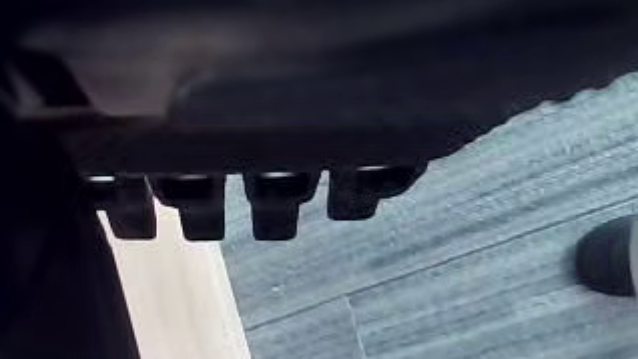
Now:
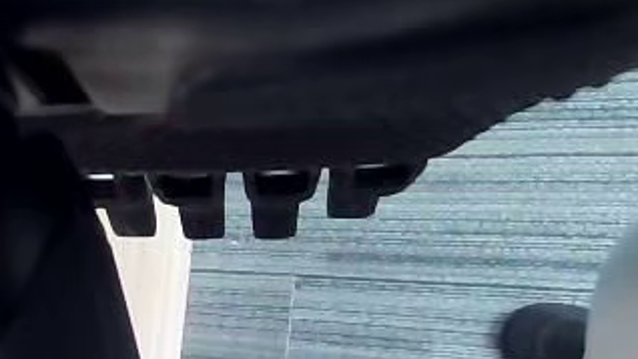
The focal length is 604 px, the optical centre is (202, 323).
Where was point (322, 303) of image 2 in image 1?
[383, 311]
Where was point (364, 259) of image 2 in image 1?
[406, 254]
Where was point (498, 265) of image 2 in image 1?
[541, 207]
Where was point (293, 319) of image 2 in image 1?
[362, 337]
